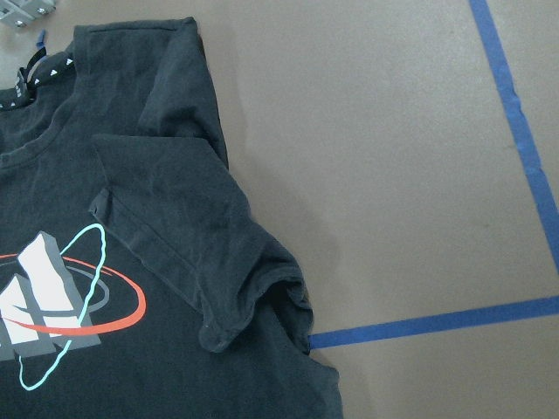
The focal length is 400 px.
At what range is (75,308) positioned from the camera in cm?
35.8

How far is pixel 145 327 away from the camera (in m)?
0.326

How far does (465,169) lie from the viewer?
0.848 feet

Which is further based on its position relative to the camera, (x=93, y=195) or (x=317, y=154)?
(x=93, y=195)

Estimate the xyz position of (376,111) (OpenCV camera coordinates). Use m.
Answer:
(0.068, -0.069, 0.286)

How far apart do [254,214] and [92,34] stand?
0.820ft

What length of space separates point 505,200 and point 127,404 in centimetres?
31.2

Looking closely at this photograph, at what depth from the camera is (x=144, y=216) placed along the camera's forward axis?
1.106ft

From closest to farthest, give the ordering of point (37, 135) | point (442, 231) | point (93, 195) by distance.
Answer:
point (442, 231)
point (93, 195)
point (37, 135)

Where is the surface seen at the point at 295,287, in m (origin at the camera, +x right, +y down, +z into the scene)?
(0.010, 0.053, 0.272)

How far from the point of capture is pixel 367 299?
10.54 inches

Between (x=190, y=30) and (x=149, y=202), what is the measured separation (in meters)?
0.150

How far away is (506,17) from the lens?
26.4 centimetres

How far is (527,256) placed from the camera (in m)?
0.238

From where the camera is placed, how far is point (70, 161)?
38.6 cm

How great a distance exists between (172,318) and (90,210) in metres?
0.128

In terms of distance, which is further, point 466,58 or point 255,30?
point 255,30

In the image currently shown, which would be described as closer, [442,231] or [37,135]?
[442,231]

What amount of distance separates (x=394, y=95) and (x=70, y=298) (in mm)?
322

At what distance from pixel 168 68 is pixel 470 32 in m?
0.229

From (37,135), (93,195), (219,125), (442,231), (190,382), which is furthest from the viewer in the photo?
(37,135)

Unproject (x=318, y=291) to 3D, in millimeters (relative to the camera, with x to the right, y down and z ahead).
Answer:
(26, 58, 281)

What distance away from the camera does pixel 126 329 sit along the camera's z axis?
13.10 inches
